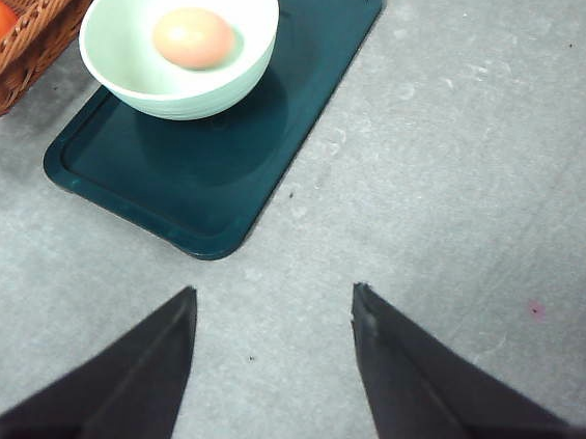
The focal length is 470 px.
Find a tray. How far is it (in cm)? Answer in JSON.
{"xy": [193, 182], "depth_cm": 32.3}
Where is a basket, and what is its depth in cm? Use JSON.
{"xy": [50, 19], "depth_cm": 33.8}
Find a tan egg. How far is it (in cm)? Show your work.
Pixel: (193, 38)
Edges: (159, 20), (228, 55)
Span in pixels = sqrt((228 - 159)**2 + (55 - 20)**2) = 77 px
Physical span ~ 5.4 cm
Distance = focal length * physical span / span in pixels = 470 * 5.4 / 77 = 33.0 cm
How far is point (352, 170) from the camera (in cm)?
31.9
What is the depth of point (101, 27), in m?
0.315
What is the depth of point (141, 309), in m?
0.289
